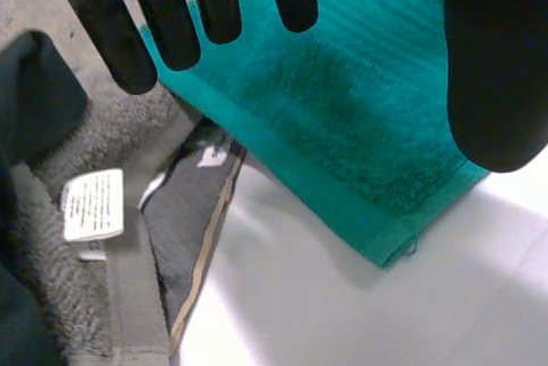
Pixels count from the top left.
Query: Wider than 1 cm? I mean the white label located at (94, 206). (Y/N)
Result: Y
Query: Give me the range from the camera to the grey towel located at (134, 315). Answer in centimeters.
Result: about 16.9 cm
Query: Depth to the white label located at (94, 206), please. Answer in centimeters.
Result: about 19.3 cm
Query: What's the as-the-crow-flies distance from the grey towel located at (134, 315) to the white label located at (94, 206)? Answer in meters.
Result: about 0.051 m
